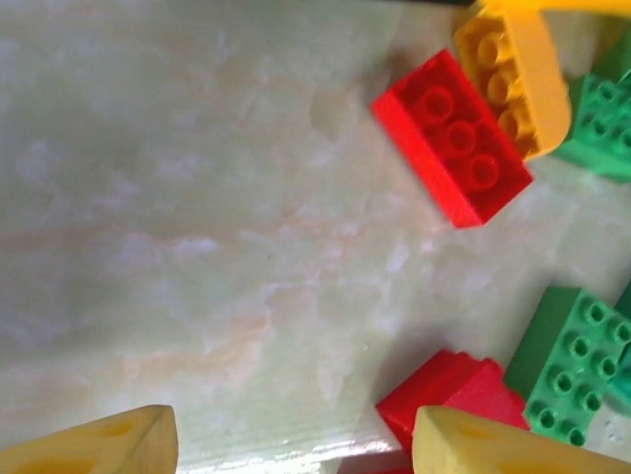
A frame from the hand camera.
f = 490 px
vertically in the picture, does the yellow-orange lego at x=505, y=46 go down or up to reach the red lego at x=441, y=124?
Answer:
down
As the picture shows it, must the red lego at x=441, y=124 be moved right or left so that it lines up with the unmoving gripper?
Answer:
left
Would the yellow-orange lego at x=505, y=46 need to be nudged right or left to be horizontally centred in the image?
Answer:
left
